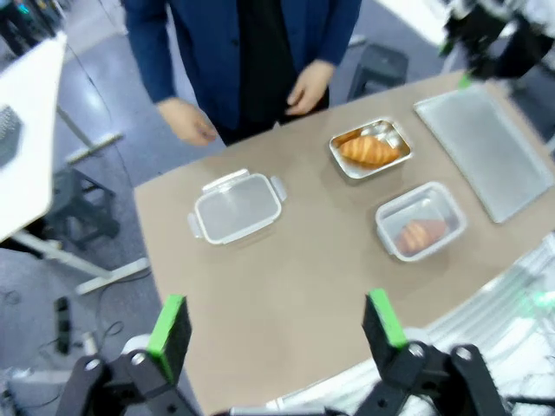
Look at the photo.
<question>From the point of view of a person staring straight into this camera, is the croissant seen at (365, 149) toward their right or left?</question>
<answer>Left.</answer>
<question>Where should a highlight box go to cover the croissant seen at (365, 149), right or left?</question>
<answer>Right.</answer>
